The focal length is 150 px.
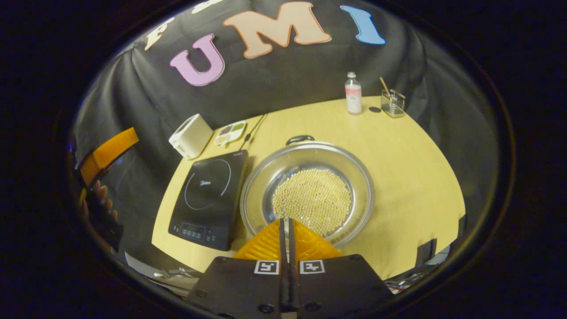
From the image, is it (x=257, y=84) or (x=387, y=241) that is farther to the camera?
(x=257, y=84)

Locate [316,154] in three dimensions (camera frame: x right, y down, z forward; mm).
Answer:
(73, -22, 318)

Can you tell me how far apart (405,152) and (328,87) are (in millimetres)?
462

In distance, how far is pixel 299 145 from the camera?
32.4cm

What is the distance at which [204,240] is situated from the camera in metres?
0.25

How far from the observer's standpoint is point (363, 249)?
0.20 m

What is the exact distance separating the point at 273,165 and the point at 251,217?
0.14 metres

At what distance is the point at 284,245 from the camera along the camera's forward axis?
0.298ft

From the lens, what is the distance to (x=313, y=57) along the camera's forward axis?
1.392 feet

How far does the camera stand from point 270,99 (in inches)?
24.05

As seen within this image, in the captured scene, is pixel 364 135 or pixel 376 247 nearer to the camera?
pixel 376 247

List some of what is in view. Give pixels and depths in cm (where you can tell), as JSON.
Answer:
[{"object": "black induction cooktop", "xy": [208, 195], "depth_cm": 34.2}, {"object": "small bottle", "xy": [353, 94], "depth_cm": 41.3}, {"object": "wide steel pot", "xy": [308, 191], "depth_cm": 31.1}, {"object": "stick", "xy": [384, 86], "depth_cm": 38.7}, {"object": "table", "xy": [412, 177]}]

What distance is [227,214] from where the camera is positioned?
0.29 meters

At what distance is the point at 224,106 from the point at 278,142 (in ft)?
1.29

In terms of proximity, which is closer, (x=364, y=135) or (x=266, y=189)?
(x=266, y=189)

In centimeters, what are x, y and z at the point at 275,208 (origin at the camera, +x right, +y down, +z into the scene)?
(-2.0, 11.9, 30.8)

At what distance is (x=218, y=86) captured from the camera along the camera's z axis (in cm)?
53.4

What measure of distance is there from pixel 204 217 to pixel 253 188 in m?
0.16
